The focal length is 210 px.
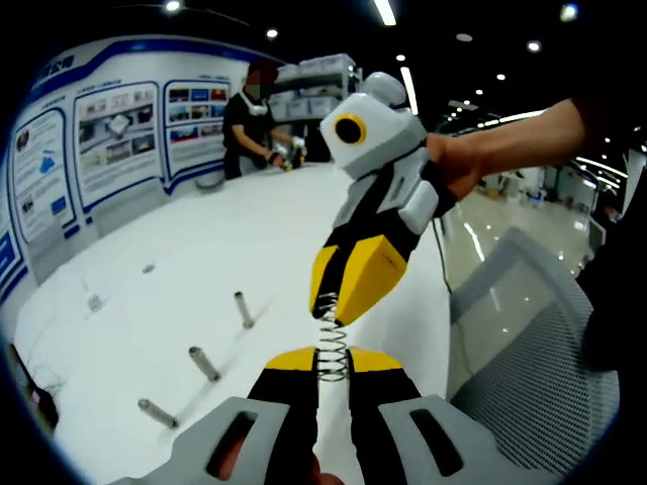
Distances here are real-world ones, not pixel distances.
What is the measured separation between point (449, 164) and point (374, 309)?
0.710 feet

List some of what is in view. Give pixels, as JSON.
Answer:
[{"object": "spring", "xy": [332, 344]}]

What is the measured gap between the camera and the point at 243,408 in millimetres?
51

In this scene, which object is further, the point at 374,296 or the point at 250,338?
the point at 250,338

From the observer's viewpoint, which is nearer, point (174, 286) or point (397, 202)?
point (397, 202)

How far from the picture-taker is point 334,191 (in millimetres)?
875

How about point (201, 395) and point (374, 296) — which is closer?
point (374, 296)

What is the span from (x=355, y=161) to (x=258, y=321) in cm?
23.8

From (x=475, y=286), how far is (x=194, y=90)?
8.972ft

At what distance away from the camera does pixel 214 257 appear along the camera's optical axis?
0.42m

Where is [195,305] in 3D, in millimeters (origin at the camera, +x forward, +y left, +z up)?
(292, 212, -94)

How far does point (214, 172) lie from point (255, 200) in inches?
76.62

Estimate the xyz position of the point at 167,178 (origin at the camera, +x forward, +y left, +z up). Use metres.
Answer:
(1.656, 1.625, 0.707)

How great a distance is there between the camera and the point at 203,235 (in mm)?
514

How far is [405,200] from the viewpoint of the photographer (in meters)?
0.11

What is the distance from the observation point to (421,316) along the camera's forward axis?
0.28m

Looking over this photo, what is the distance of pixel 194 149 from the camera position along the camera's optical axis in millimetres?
1851

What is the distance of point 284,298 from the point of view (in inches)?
12.53
